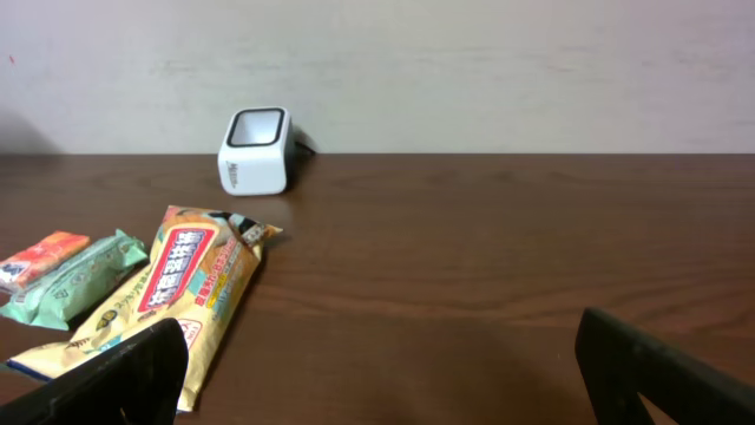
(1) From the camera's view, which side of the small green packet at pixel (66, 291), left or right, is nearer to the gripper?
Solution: Right.
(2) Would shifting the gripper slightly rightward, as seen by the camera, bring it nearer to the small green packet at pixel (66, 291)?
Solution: No.
